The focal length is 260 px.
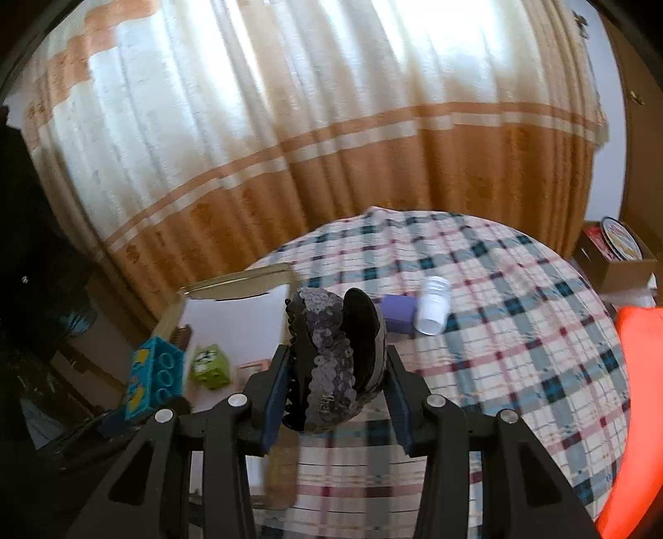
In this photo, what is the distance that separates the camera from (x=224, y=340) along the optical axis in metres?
0.306

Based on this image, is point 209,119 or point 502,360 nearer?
point 502,360

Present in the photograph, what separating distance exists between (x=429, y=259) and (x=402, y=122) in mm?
322

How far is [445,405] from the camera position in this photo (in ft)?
0.238

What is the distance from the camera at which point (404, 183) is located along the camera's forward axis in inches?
21.38

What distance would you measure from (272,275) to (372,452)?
0.846ft

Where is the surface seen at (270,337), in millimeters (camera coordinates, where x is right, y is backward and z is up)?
(-75, -294, -61)

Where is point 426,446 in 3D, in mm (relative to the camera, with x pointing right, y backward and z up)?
(28, -64, -50)

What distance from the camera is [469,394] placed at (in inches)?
7.27

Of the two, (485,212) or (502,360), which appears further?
(485,212)

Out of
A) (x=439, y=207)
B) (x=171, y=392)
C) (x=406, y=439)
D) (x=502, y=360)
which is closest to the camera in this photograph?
(x=406, y=439)

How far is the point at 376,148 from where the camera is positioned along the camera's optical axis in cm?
51.0

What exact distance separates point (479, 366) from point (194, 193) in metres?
0.774

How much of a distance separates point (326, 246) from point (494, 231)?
0.272 metres

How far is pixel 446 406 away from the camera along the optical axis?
0.072m

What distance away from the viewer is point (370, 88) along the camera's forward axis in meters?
0.420

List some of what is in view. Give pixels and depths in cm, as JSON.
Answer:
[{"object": "dark sequinned hair clip", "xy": [332, 365], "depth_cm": 10.0}]

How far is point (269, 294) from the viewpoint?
0.357 meters
